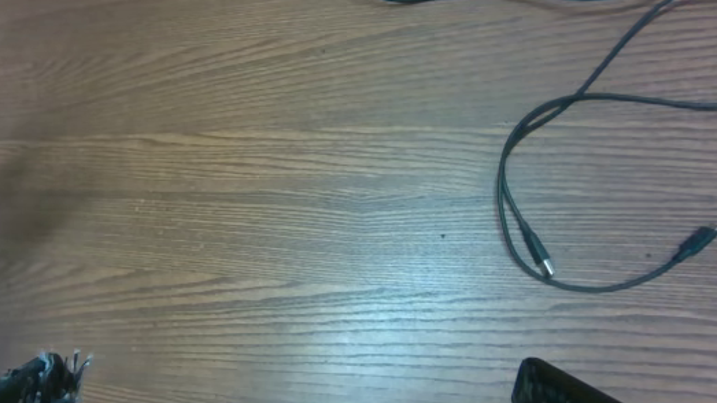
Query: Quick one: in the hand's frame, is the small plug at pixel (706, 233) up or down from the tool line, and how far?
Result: Down: 8.7 cm
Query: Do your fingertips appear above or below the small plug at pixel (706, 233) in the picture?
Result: Below
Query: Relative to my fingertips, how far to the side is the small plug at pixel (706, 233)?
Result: Right: 32.2 cm
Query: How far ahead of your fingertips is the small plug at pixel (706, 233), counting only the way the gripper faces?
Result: 24.3 cm
